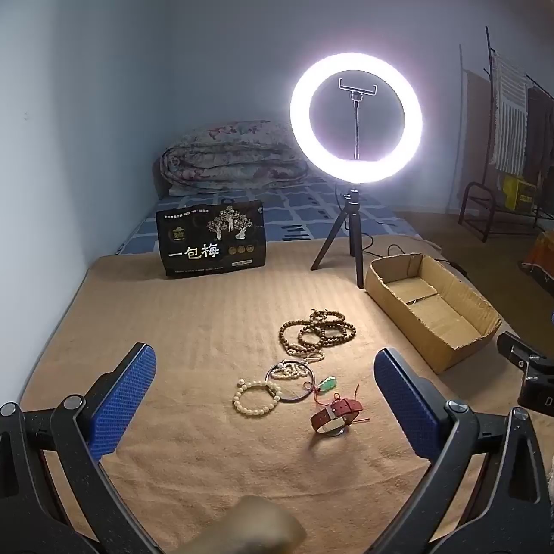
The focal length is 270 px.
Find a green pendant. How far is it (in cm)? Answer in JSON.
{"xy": [329, 384], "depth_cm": 33.9}
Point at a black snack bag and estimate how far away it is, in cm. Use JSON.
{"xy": [202, 238], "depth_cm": 55.8}
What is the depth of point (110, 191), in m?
0.717
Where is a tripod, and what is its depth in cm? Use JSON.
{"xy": [350, 209], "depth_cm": 51.2}
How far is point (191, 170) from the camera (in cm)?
112.0
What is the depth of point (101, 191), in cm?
65.7
